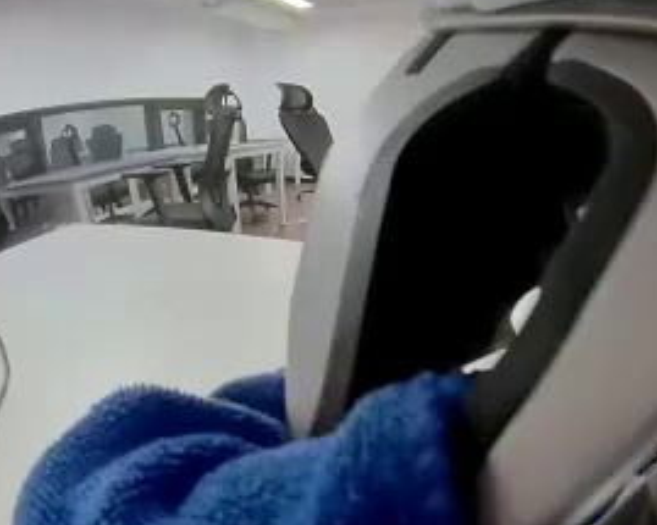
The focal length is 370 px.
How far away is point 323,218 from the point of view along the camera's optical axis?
103 millimetres

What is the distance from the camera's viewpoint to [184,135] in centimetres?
446.1

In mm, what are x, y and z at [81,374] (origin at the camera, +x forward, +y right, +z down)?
(218, -169, 66)

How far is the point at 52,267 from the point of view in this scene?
0.441 metres

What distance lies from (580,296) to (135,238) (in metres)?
0.590

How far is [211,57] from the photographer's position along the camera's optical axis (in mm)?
4475

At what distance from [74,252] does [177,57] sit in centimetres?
461.5

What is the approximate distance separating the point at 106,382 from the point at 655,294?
0.264 metres

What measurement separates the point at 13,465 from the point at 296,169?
417.6cm

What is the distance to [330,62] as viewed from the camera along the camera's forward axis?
4650mm

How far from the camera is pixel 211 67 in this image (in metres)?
4.509

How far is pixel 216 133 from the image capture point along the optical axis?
81.59 inches

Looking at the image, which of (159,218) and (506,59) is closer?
(506,59)

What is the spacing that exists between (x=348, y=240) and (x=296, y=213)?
3822mm

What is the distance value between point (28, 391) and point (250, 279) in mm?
217

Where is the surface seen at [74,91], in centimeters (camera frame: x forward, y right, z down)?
(339.6, -248.6, -185.2)

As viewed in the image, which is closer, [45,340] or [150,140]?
[45,340]

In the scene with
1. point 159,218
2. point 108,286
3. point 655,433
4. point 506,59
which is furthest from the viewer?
point 159,218

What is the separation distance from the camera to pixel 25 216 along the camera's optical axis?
241.8cm

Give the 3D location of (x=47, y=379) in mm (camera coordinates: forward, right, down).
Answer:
(213, -195, 67)

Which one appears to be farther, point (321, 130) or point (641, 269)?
point (321, 130)

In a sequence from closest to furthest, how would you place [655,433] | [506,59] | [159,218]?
[655,433] → [506,59] → [159,218]

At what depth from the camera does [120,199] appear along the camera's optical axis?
3.259 m
